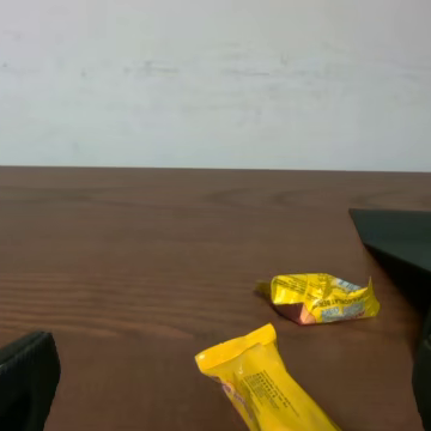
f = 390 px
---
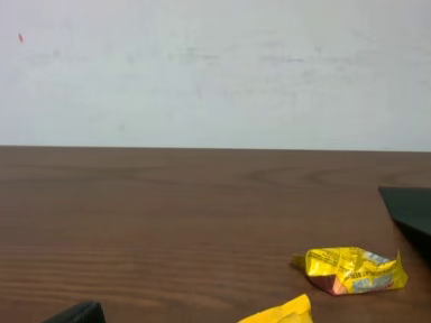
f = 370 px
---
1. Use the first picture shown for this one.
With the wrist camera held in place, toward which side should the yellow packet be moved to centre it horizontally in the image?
left
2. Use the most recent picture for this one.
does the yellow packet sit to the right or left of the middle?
right
